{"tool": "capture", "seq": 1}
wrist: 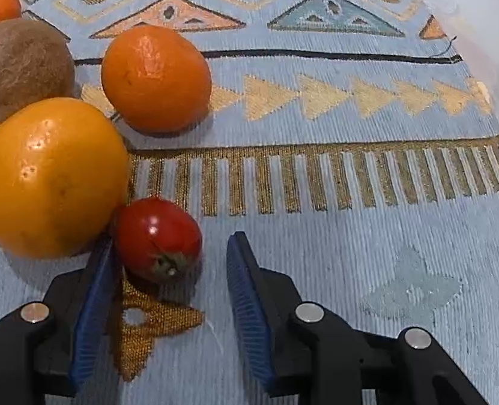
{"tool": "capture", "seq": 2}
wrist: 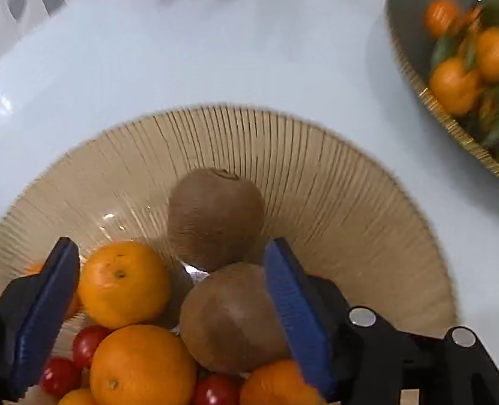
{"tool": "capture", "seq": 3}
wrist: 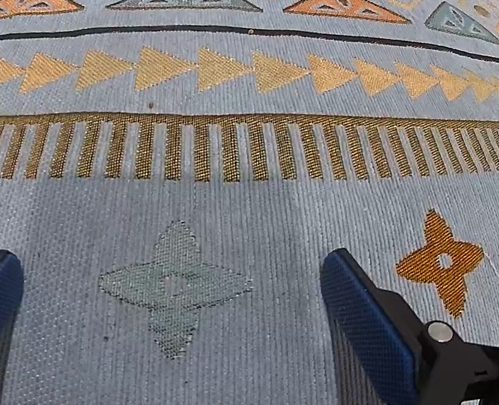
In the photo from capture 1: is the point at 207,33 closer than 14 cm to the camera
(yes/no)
no
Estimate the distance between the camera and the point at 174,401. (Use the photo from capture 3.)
Depth: 9.3 cm.
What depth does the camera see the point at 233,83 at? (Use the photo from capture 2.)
Looks like 31.6 cm.
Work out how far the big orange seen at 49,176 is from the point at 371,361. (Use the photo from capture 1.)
I'd say 9.2 cm.
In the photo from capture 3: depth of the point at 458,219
Roughly 13.9 cm from the viewpoint.
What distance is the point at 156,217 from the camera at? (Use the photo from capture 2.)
It's 23.8 cm away.
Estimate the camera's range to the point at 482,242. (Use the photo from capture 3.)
It's 13.6 cm away.
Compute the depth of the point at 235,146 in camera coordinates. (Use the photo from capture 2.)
21.5 cm or so.
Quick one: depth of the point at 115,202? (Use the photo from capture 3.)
Approximately 11.9 cm.
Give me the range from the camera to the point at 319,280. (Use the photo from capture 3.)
11.9 cm, roughly.
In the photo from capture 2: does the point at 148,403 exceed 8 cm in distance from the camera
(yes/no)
yes
